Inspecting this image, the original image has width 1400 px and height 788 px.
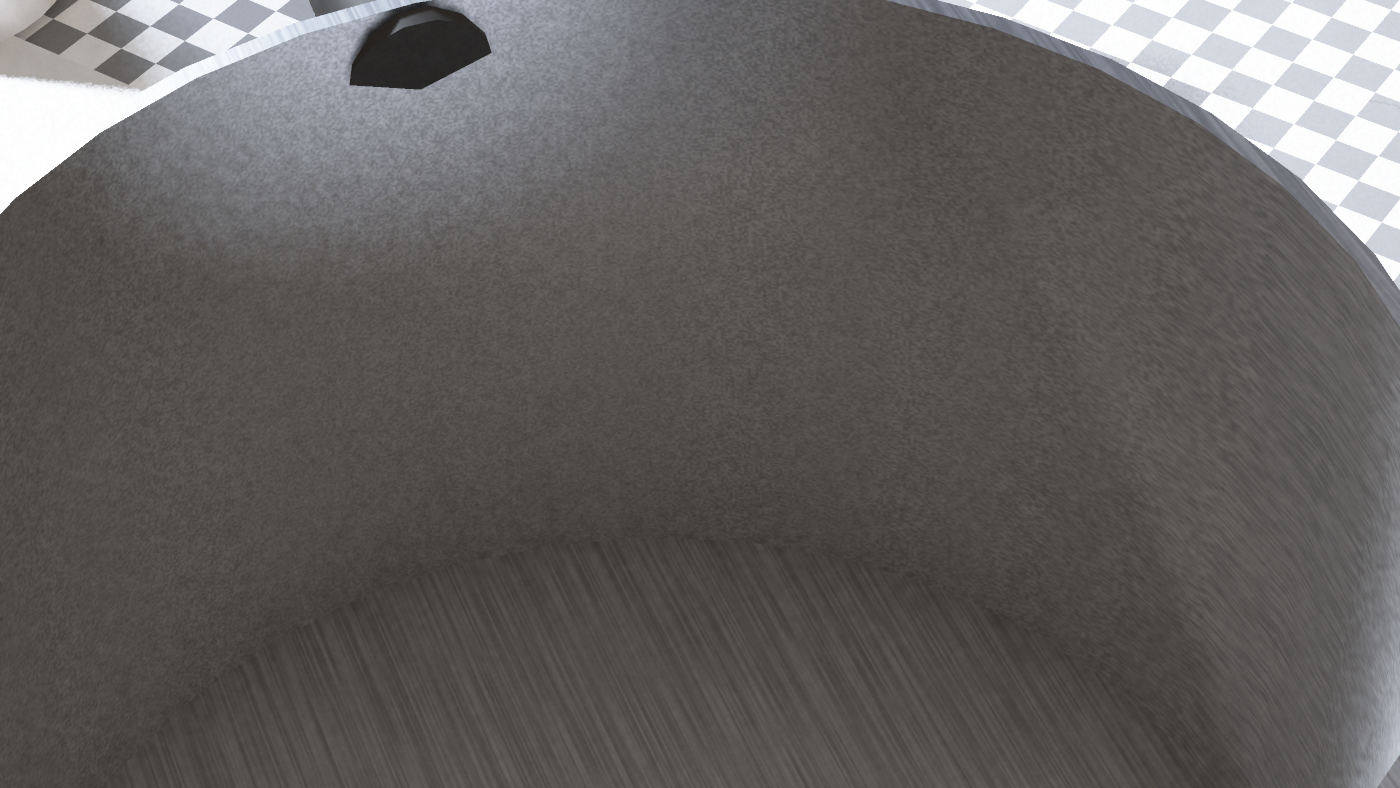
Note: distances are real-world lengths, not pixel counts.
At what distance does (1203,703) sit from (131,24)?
0.892 ft

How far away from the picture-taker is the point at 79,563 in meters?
0.484

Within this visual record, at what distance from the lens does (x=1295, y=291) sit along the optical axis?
1.470 ft

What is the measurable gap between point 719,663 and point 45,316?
0.427ft

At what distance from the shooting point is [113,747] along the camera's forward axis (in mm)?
509

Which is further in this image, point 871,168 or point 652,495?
point 652,495

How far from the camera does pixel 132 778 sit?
512mm

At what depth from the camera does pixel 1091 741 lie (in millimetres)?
518

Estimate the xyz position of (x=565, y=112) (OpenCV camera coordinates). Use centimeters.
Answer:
(-2.0, -4.1, 49.2)

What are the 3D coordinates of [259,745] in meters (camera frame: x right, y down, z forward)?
(-0.068, 0.054, 0.517)

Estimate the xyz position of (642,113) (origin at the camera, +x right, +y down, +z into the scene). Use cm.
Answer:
(-0.9, -4.1, 49.3)

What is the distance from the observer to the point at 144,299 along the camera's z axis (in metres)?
0.473

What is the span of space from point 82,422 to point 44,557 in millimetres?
20

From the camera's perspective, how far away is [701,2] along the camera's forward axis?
480 millimetres

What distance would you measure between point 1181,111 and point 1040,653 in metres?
0.112

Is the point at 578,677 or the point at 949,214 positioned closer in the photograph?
the point at 949,214

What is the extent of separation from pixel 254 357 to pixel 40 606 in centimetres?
5.0

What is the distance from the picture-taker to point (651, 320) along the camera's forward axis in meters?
0.520

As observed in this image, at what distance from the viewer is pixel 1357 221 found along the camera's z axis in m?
0.617

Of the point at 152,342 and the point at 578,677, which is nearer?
the point at 152,342
